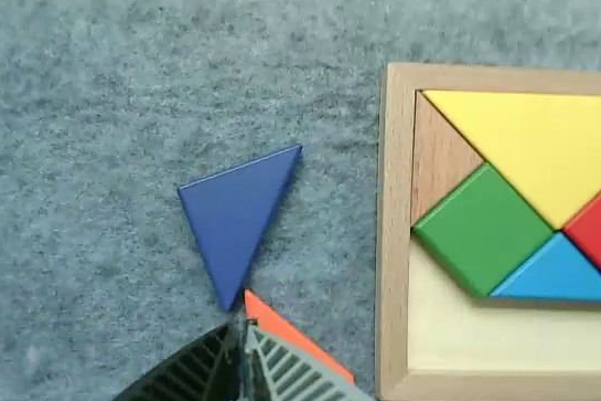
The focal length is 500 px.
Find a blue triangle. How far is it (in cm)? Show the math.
Location: (557, 272)
Opposite edges: (556, 298), (559, 232)
Size in the image = sqrt((559 - 556)^2 + (298 - 232)^2) = 66 px
Actual size: about 2.3 cm
Distance from the camera = focal length * actual size / size in the image = 500 * 2.3 / 66 = 17.4 cm
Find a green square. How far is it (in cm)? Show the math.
Location: (483, 230)
Opposite edges: (444, 265), (520, 195)
Size in the image = sqrt((520 - 444)^2 + (265 - 195)^2) = 103 px
Actual size: about 3.6 cm
Distance from the camera = focal length * actual size / size in the image = 500 * 3.6 / 103 = 17.5 cm
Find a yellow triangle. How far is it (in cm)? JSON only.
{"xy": [554, 145], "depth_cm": 17.4}
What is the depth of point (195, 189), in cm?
17.3
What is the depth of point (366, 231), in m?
0.18
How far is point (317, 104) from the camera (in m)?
0.18
